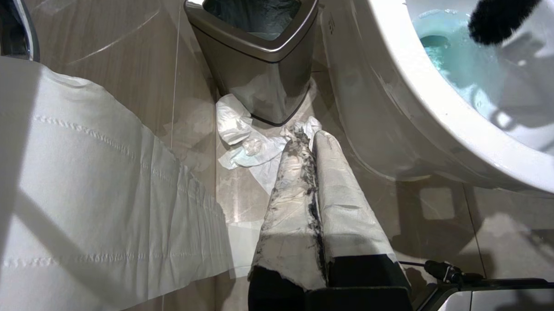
Seen from the camera, the point at [396, 225] lies at a depth of 70 centimetres.
The point at [430, 190] is at a depth of 73 centimetres.
The camera depth at the point at [454, 116] is 21 centimetres.
Looking through the camera, the point at [432, 206] is about 71 centimetres away.
The camera sees the point at [538, 223] at a depth of 69 centimetres.
